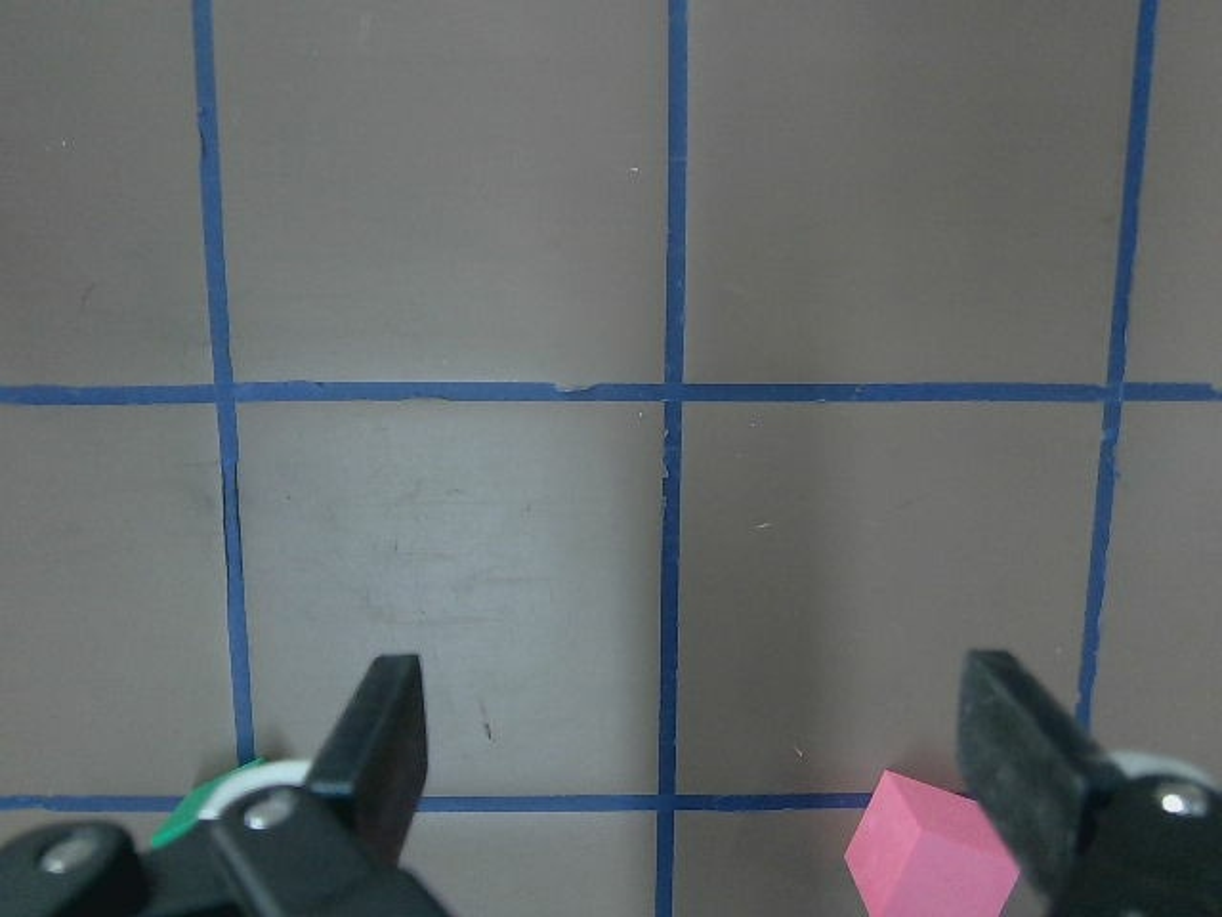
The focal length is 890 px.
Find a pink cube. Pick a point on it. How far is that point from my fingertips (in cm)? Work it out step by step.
Where the fingertips would meet: pixel (690, 672), depth ~ 15.9 cm
Pink cube: pixel (927, 851), depth ~ 45.2 cm
Ahead = object depth - fingertip depth = 45.2 - 15.9 = 29.3 cm
Right of the fingertips ~ 14.1 cm
Down from the fingertips ~ 16.2 cm
Total distance = sqrt(ahead**2 + right**2 + down**2) = sqrt(29.3**2 + 14.1**2 + 16.2**2) = 36.3 cm
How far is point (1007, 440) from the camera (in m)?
0.487
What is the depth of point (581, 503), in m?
0.489
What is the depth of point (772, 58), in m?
0.455
